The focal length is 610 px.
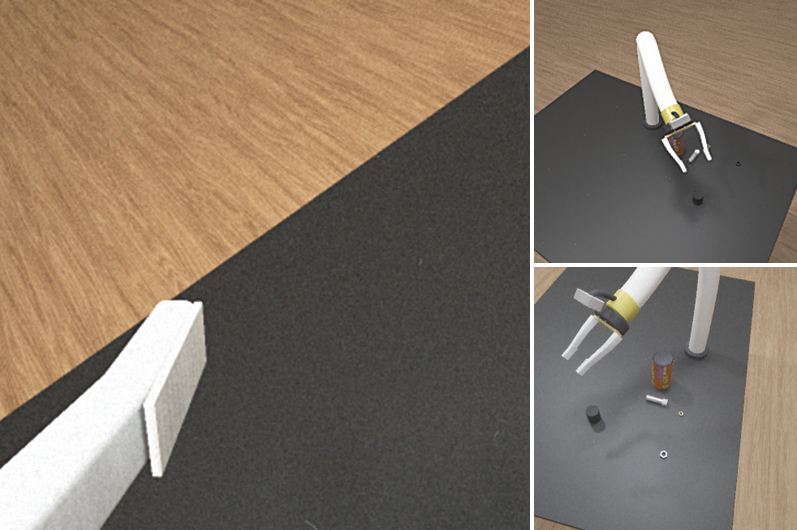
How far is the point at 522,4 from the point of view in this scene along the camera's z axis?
1.753 metres

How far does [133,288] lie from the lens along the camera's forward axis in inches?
59.72

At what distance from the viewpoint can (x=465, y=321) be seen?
1.318 feet

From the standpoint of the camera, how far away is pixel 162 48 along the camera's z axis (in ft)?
7.551

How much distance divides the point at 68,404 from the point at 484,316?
0.308m

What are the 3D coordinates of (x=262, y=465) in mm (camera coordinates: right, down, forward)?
(0, 125, 390)

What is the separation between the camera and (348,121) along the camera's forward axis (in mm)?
1661

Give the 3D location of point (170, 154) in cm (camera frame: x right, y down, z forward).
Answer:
(-27.9, -33.0, 183.2)

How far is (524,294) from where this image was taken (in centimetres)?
39.8

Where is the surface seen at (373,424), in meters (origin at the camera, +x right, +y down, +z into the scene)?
(0.068, 0.099, 0.380)

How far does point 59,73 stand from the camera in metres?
2.433

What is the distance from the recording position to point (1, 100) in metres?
2.429

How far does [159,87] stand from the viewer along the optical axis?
2118mm
